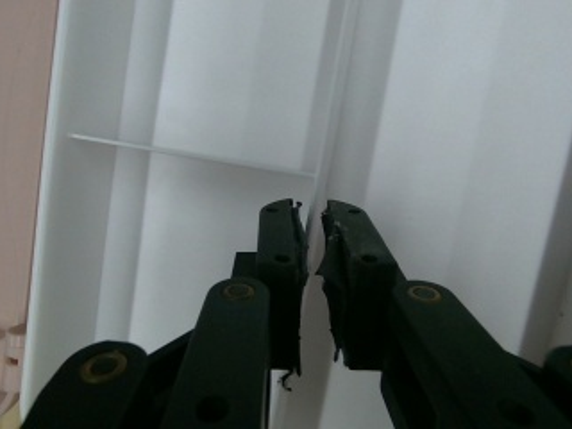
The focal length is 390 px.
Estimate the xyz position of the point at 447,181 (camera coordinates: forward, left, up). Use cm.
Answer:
(12.0, -5.0, 1.0)

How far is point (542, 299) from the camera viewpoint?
117 millimetres

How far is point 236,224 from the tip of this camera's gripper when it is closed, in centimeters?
3.0

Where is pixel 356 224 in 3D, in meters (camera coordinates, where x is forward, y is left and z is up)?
(0.090, -0.016, -0.002)

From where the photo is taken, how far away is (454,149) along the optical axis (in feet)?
0.390

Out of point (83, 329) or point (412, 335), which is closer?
point (412, 335)

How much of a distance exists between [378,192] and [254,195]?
0.041 meters

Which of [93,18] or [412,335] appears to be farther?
[93,18]

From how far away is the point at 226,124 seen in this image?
0.433 feet

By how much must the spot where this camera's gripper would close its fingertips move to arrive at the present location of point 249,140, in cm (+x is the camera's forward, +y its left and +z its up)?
(1.7, 1.9, 3.3)

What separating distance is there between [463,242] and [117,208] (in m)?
0.118

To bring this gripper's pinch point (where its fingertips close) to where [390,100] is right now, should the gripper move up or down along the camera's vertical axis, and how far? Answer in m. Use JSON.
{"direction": "up", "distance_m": 0.043}

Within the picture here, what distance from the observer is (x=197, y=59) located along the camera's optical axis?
13.2cm

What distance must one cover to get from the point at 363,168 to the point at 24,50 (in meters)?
0.147

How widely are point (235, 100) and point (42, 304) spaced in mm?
90

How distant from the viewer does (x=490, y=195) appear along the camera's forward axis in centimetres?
11.8

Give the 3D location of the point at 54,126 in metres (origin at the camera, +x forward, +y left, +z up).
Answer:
(0.114, 0.070, 0.027)

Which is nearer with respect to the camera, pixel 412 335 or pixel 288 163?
pixel 412 335

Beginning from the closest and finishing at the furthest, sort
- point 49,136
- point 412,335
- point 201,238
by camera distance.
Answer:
point 412,335
point 49,136
point 201,238

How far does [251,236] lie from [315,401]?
6.1cm

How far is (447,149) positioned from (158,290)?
110mm

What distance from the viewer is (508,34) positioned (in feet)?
0.373

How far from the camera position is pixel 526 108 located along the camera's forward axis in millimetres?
114

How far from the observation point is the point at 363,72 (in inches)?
4.81

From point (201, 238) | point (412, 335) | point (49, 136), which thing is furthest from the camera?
point (201, 238)

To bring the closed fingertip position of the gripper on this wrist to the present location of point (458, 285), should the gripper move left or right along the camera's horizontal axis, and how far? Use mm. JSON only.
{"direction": "right", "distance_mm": 47}

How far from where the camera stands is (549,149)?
113 mm
